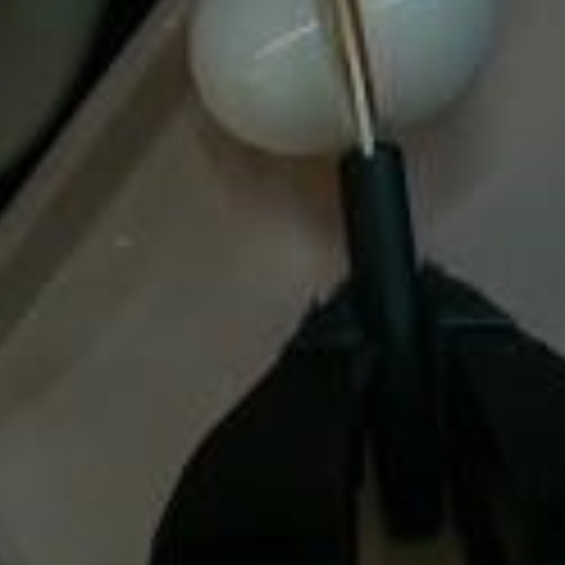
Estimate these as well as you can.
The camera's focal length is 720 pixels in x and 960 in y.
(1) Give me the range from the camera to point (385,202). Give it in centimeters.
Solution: 12.5 centimetres
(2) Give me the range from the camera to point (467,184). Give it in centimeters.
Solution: 15.1 centimetres
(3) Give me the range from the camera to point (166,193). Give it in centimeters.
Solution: 16.7 centimetres
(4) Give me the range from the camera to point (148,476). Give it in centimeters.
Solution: 16.8 centimetres
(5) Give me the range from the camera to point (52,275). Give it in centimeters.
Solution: 17.3 centimetres
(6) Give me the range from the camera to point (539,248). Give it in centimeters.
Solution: 14.7 centimetres
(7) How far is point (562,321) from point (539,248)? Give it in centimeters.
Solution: 1.2 centimetres
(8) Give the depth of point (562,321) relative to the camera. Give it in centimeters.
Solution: 14.5 centimetres
